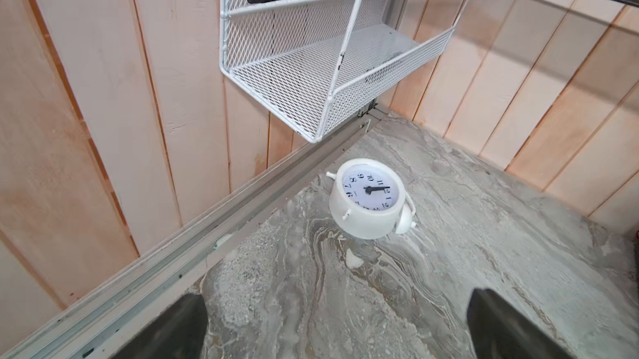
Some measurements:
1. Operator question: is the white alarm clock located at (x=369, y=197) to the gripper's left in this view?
nope
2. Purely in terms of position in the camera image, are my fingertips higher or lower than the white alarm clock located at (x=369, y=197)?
lower
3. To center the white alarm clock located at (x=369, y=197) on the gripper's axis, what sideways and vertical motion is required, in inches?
right by 1.4 in, down by 4.4 in
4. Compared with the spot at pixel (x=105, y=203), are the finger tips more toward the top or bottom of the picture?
bottom
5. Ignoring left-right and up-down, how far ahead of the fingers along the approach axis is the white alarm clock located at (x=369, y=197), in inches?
about 7.8 in
